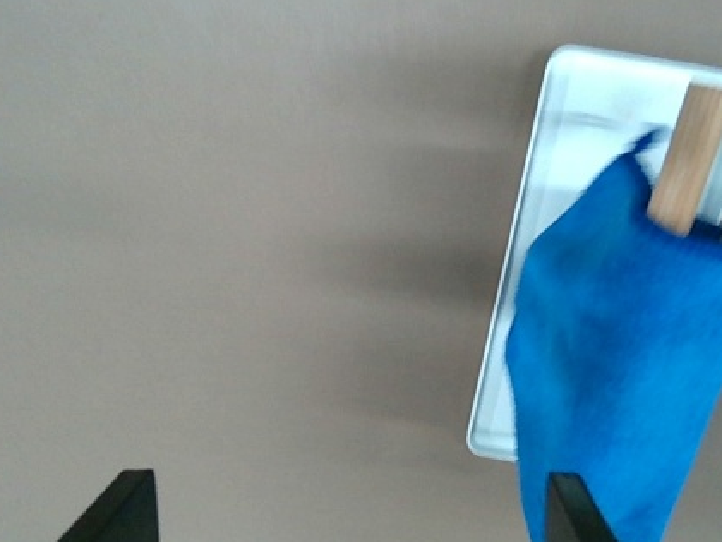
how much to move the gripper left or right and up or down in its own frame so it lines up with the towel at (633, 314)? Right: 9.7 cm, up: 3.7 cm
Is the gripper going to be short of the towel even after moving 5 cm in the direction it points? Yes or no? Yes
